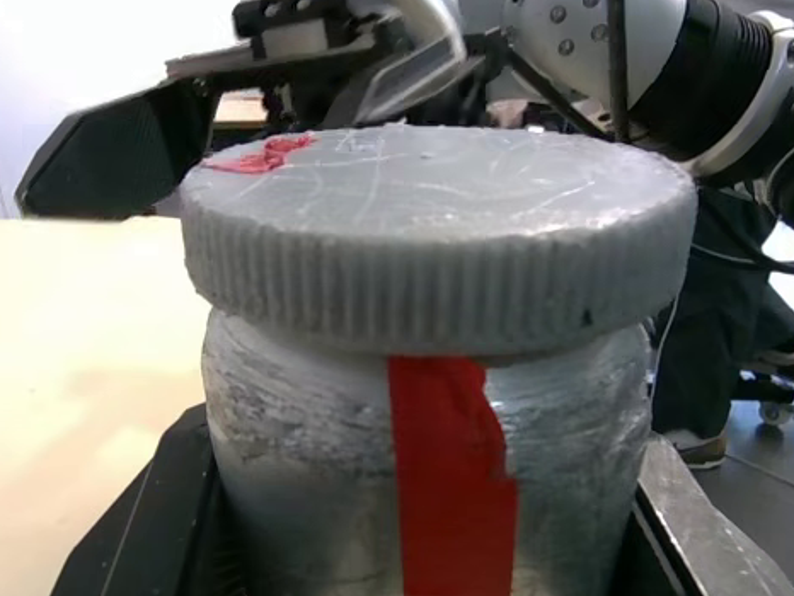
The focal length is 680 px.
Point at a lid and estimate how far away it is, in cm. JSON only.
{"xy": [437, 220], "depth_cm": 5.5}
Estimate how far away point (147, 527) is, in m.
0.066
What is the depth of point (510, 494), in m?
0.058
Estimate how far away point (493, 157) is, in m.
0.071
